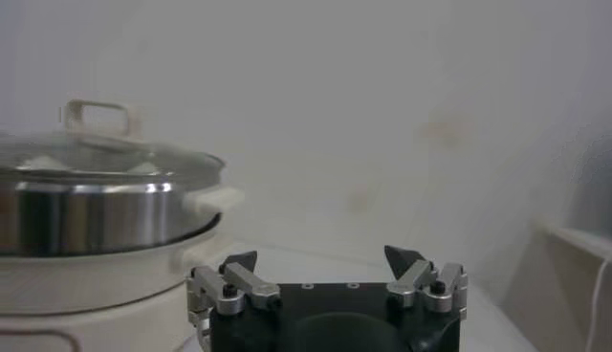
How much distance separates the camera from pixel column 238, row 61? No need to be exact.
Roughly 70 cm from the viewpoint.

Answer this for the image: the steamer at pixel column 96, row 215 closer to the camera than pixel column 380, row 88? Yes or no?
yes

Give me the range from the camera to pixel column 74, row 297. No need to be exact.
Maybe 28 cm.

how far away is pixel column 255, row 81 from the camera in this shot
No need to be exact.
The depth is 70 cm.

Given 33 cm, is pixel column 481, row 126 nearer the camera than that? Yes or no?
no

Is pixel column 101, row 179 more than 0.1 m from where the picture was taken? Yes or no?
yes

